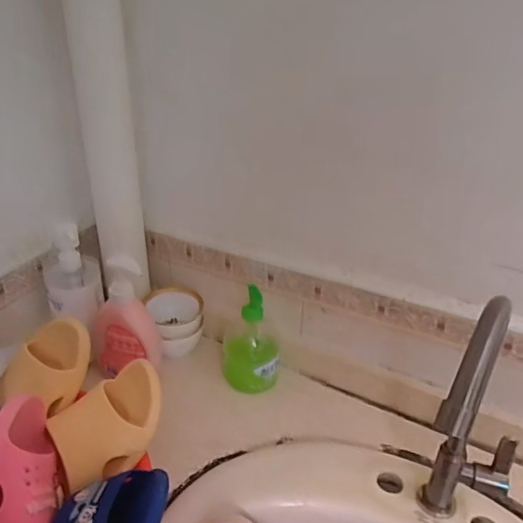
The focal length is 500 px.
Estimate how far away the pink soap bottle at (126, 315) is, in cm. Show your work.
Opposite edges: (110, 256), (133, 360)
Real span ≈ 15.5 cm
Span in pixels = sqrt((133 - 110)^2 + (360 - 256)^2) = 107 px
Depth = focal length * real span / span in pixels = 500 * 15.5 / 107 = 72.4 cm
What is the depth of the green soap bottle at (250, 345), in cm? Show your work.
Opposite edges: (254, 284), (248, 393)
Real span ≈ 15.8 cm
Span in pixels = sqrt((254 - 248)^2 + (393 - 284)^2) = 109 px
Depth = focal length * real span / span in pixels = 500 * 15.8 / 109 = 72.5 cm
